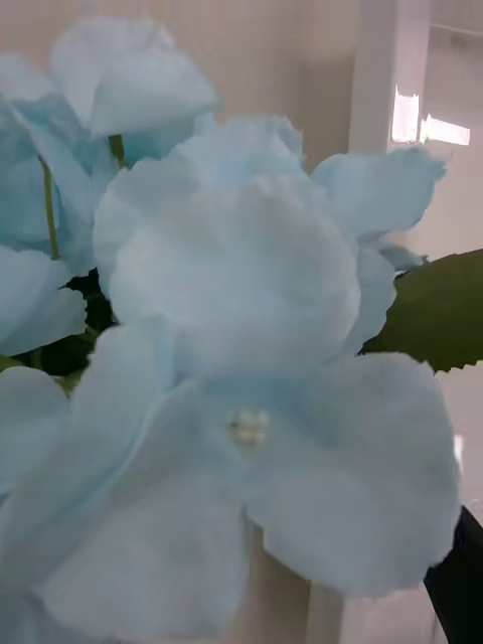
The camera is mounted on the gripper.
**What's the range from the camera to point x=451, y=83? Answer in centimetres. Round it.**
Roughly 16 centimeters from the viewpoint.

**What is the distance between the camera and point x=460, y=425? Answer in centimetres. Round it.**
I'd say 18 centimeters.

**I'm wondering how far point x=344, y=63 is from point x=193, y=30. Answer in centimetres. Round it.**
Close to 6 centimeters.

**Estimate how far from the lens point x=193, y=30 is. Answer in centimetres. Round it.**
Maybe 14 centimeters.

